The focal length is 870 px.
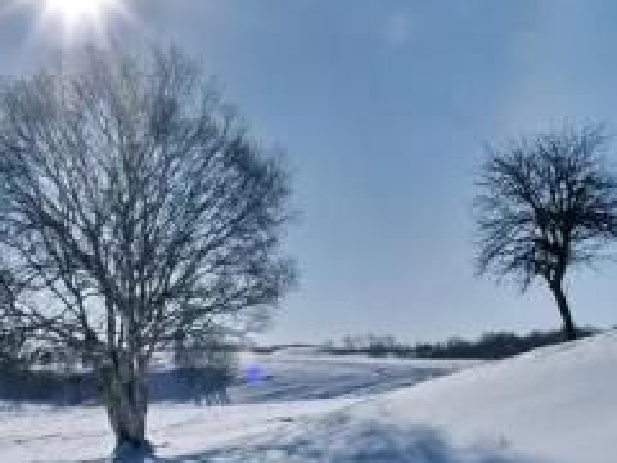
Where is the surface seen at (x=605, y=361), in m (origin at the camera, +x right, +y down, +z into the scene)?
(4.38, 1.91, 14.59)

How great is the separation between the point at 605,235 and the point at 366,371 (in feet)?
52.2

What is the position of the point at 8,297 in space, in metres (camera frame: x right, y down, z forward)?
(-6.73, 1.52, 19.11)

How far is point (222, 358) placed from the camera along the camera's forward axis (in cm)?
2152

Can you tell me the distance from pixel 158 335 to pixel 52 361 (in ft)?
8.31

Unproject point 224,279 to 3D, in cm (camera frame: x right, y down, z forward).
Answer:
(-198, 110, 2043)

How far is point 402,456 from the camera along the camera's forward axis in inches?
477

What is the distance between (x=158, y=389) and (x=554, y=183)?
2761 cm

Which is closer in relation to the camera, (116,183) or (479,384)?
(479,384)

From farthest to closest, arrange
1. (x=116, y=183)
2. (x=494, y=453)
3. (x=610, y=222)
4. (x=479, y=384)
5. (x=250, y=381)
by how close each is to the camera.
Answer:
(x=250, y=381)
(x=610, y=222)
(x=116, y=183)
(x=479, y=384)
(x=494, y=453)

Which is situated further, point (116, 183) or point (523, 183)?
point (523, 183)

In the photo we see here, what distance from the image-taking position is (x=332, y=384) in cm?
4281

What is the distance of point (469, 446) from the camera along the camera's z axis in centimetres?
1184

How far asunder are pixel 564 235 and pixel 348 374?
1456 cm

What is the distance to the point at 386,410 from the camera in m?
16.3

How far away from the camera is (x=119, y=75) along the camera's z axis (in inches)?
791

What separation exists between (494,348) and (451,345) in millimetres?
7290

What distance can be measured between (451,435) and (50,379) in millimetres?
11470

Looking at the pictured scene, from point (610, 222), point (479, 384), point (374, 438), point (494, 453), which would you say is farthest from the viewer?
point (610, 222)

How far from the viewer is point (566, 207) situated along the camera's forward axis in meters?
35.4

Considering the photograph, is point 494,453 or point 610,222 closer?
point 494,453

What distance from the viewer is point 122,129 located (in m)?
19.8

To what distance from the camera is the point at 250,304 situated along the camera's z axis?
20.8m
